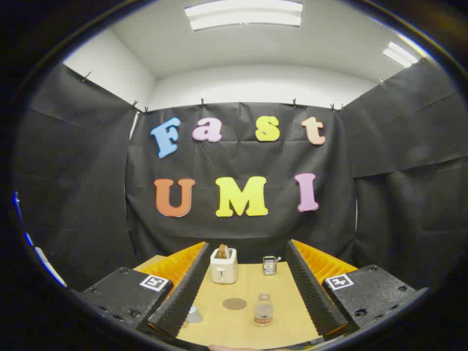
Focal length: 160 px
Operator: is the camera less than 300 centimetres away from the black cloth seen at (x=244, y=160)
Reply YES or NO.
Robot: YES
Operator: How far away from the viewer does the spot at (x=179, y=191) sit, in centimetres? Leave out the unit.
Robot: 111.1
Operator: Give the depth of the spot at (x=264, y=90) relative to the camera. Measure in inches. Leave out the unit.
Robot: 55.2
